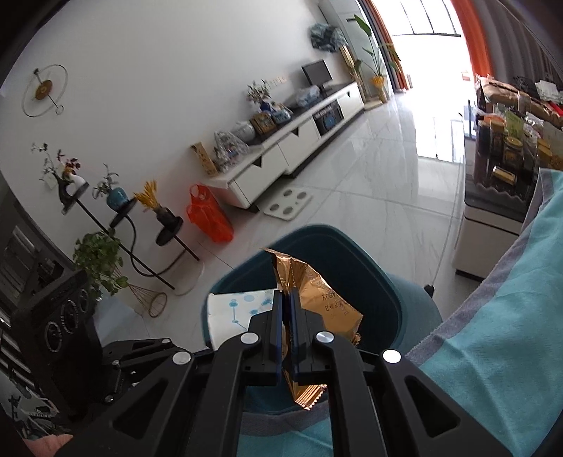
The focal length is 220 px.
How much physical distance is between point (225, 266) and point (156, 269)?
57.7 centimetres

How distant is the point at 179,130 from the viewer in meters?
1.276

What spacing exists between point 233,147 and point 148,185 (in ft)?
2.219

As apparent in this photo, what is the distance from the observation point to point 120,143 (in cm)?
102.6

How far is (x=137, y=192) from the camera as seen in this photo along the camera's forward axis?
1.211 meters

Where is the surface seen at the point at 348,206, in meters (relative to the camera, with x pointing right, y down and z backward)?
(0.386, -0.221, -1.233)

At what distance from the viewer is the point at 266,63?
1514 mm

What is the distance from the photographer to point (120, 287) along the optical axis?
3.420 feet

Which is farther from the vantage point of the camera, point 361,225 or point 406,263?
point 361,225

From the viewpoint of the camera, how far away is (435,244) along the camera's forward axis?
830 mm

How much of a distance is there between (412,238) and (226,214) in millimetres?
1340

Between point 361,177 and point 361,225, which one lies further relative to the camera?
point 361,177

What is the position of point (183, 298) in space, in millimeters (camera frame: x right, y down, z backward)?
(-669, 364, -1303)

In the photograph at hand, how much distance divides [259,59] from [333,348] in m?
2.233

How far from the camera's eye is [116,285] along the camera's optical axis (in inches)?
40.46

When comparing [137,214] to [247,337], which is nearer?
[247,337]

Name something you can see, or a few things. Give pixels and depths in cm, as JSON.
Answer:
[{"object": "gold snack wrapper", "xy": [316, 299], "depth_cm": 13.9}]

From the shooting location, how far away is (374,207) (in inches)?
44.98
